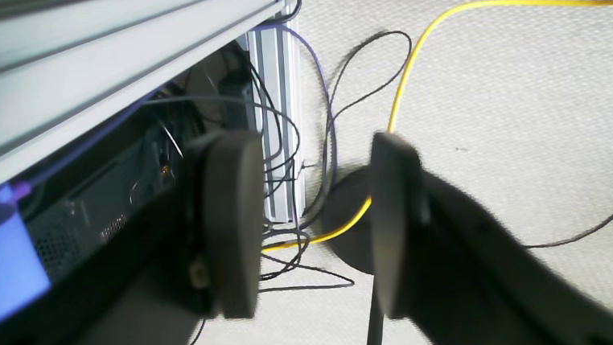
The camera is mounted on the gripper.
Estimate depth: the point at <582, 234>. Roughly is fine.
Roughly 71 cm.
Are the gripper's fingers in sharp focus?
No, they are blurry.
The point at <545, 163> vs the point at <363, 294>: is the first one farther from the camera? (yes/no)
No.
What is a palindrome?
It is a word or phrase that reads the same forwards and backwards, such as "level".
Is the point at <522, 326> further away from the camera than the point at <552, 51>? (yes/no)
No.
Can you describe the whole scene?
The camera looks past two blurry dark gripper fingers at a light grey textured floor with a round dark object on it. Thin black and purple cables are tangled in the middle, and a yellow cable curves from the top right down through them. On the left are pale panels, a ridged metallic strip, a dark area and a bright blue patch.
Guess how far the carpet at <523, 97> is from the lens. Roughly is fine.
Roughly 63 cm.
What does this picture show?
A gripper's blurry dark fingers reach toward a tangle of thin black, purple and yellow cables on a light grey, carpet-like floor.
